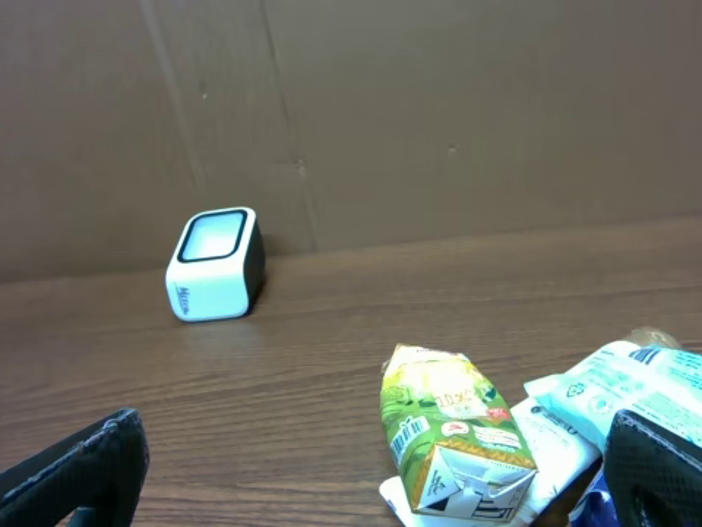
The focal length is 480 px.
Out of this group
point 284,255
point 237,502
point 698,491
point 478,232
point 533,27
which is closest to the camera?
point 698,491

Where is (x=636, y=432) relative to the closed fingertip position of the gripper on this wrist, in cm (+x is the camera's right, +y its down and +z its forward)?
(4.7, -0.4, -1.3)

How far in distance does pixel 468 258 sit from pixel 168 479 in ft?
1.260

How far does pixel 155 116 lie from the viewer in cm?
62.0

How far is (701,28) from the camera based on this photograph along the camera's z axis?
47.8 cm

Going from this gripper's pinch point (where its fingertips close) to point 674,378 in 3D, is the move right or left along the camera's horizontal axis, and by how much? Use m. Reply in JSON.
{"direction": "right", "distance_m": 0.162}

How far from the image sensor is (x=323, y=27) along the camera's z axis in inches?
21.19

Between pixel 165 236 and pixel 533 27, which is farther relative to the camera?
pixel 165 236

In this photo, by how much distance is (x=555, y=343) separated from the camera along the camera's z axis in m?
0.395

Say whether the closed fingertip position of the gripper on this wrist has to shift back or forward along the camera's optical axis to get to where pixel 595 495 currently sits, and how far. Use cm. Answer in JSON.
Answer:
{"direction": "forward", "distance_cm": 13.0}

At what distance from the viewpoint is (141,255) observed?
719mm

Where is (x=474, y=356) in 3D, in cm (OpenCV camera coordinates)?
(10.6, 7.9, 40.0)

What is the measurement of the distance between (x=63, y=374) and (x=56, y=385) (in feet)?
0.062

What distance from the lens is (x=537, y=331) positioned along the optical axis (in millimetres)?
414

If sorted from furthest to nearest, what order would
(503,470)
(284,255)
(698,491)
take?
(284,255)
(503,470)
(698,491)

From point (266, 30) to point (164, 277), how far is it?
35.6 centimetres

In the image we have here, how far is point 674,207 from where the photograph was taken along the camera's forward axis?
0.561 metres

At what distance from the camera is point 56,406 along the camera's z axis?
44.3 centimetres

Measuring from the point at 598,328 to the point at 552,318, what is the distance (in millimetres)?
41

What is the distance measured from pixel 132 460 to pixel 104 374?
0.442 meters

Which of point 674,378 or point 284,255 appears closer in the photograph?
point 674,378

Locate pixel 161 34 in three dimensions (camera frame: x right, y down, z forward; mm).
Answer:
(-225, -274, 573)

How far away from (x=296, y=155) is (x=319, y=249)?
13.3cm

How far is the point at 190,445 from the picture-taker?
1.199 feet

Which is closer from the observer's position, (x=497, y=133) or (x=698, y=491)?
(x=698, y=491)

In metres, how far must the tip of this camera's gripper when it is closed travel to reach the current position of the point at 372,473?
0.240

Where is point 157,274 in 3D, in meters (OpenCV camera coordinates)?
(-0.277, 0.016, 0.693)
